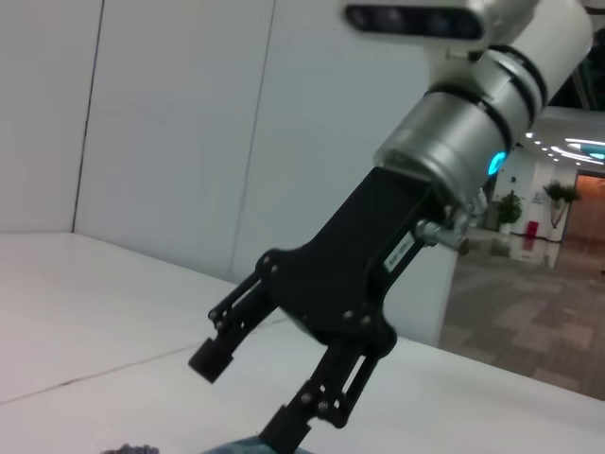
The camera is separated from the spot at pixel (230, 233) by 107 cm.
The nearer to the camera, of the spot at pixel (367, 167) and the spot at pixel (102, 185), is the spot at pixel (367, 167).
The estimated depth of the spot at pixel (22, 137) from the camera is 113 cm.
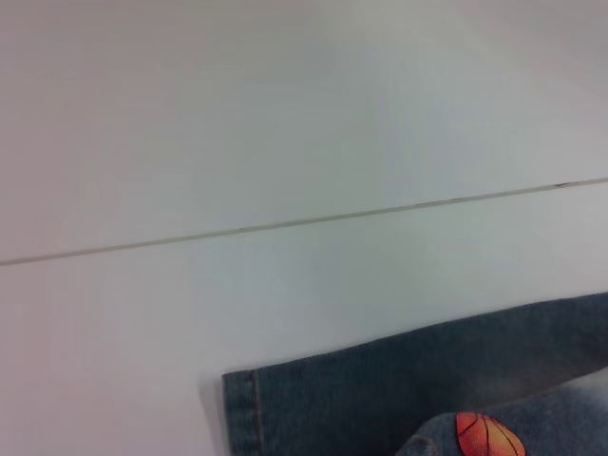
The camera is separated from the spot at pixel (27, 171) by 40 cm.
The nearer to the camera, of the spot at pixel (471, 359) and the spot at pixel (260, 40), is the spot at pixel (471, 359).
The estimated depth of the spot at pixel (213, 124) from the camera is 48 cm.
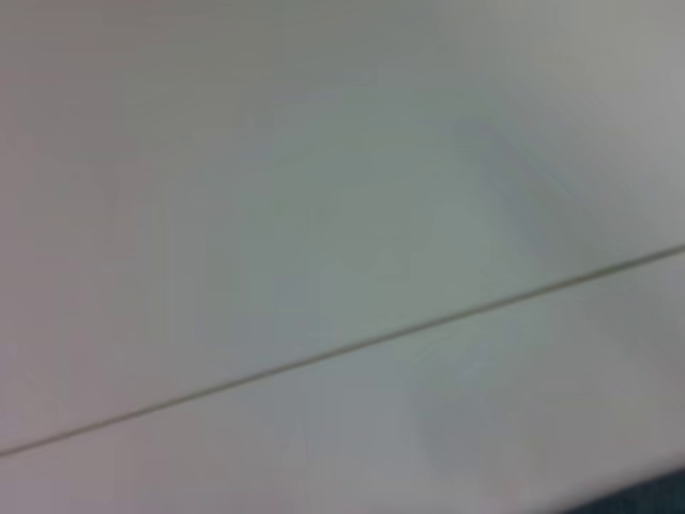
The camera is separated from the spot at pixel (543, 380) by 31 cm.
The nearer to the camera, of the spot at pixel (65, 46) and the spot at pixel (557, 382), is the spot at pixel (557, 382).
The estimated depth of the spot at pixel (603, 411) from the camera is 30 cm.
